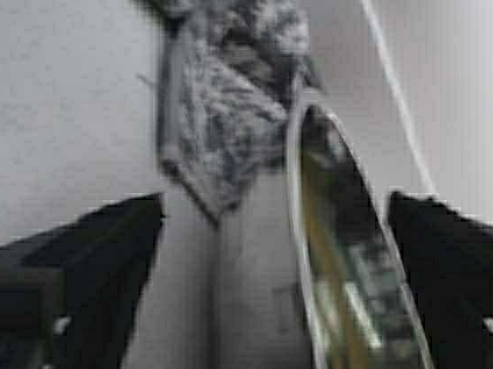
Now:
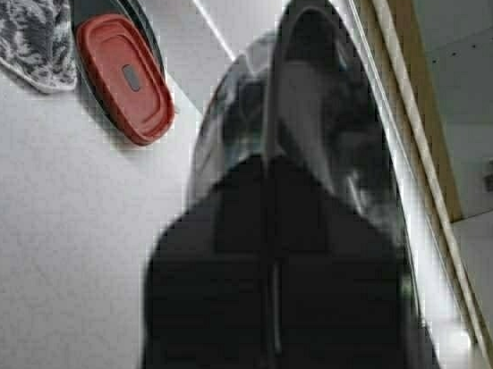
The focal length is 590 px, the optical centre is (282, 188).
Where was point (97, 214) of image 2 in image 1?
out of view
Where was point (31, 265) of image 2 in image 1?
out of view
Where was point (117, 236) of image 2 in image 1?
out of view
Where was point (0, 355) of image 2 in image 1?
out of view
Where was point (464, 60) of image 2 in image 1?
out of view
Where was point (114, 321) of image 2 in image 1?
out of view
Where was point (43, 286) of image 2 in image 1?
out of view
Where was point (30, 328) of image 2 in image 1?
out of view
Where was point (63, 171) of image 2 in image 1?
out of view
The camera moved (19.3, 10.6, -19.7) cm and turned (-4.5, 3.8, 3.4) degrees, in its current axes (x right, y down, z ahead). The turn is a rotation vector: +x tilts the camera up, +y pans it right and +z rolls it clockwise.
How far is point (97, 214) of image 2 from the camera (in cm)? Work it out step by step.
Match in image 1: out of view, so can't triangulate
Depth by eye ≈ 45.3 cm
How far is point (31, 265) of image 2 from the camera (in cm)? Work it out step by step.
Match in image 1: out of view, so can't triangulate
Depth by eye ≈ 36.5 cm
